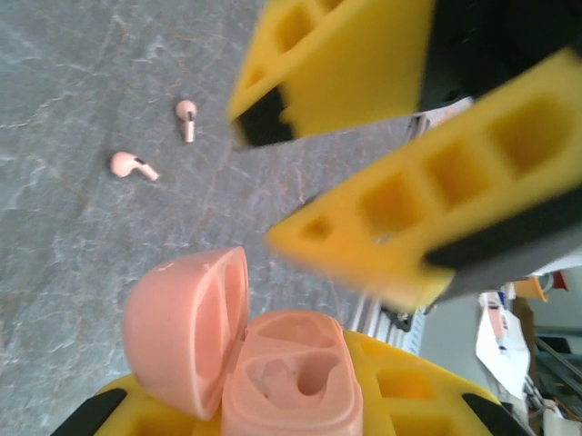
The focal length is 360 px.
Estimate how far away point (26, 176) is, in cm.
20.2
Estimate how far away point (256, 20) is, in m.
0.37
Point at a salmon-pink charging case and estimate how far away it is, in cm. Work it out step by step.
Pixel: (273, 372)
Endpoints: (124, 341), (344, 341)
Size in pixels = 344 - 124 = 220 px
Actual size ≈ 3.9 cm
Distance = focal length * actual size / size in pixels = 360 * 3.9 / 220 = 6.4 cm
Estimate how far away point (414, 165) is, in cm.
6.2
